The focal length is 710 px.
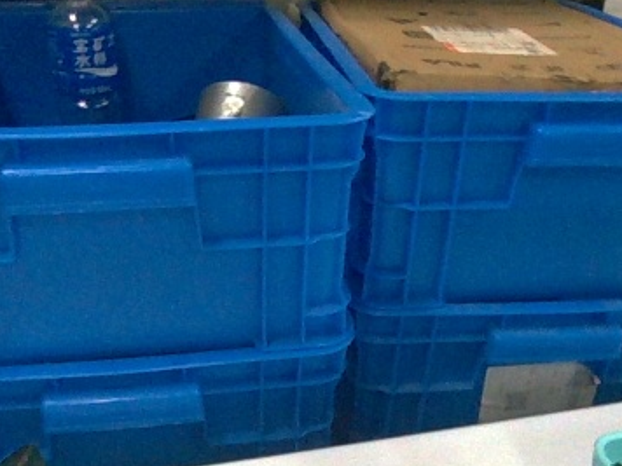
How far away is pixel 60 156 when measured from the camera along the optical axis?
14.75 inches

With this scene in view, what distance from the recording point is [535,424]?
1.583ft

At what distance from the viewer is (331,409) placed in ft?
1.648

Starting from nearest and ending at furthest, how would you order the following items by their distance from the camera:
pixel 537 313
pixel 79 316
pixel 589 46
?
pixel 79 316 < pixel 537 313 < pixel 589 46

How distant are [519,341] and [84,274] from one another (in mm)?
313

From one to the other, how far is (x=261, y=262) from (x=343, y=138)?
9.0 cm

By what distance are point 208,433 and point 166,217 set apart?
16.7 centimetres

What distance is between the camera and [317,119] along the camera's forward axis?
40.1cm

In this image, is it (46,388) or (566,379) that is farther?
(566,379)

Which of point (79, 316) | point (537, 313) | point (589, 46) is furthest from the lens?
point (589, 46)

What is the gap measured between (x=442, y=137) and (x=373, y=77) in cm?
7.4

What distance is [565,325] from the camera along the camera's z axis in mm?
538

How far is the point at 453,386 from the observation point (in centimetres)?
55.3

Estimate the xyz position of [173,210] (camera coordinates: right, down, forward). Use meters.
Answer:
(-0.079, -0.013, 0.405)

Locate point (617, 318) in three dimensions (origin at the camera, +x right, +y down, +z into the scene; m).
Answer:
(0.232, 0.066, 0.542)

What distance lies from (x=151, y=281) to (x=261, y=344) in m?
0.085

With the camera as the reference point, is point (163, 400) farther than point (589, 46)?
No

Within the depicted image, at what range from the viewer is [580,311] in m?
0.528

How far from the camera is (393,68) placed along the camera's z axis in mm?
485

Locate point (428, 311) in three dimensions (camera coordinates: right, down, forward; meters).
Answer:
(0.084, 0.057, 0.510)

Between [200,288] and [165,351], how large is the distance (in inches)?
2.05

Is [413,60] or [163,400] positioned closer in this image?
[163,400]

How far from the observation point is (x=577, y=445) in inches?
18.31
